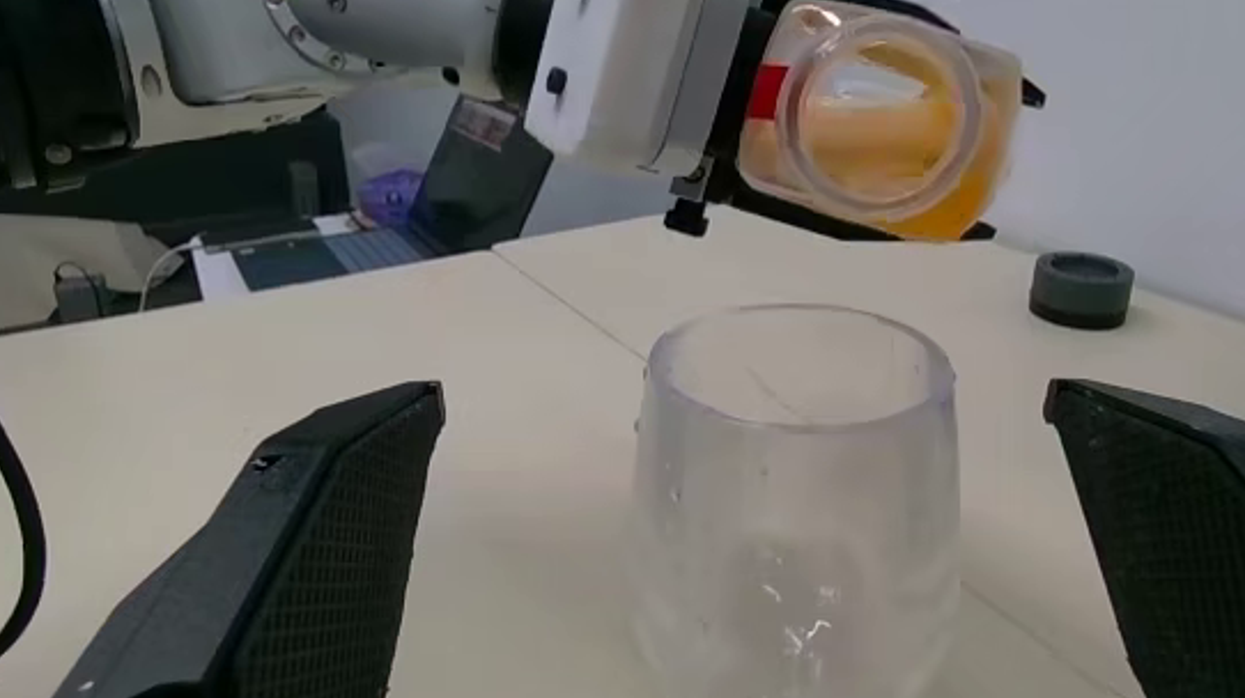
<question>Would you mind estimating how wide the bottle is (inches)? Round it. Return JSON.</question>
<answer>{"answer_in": 2}</answer>
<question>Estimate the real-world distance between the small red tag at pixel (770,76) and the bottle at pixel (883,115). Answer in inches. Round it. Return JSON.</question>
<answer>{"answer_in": 1}</answer>
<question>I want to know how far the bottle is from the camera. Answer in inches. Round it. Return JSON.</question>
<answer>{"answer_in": 7}</answer>
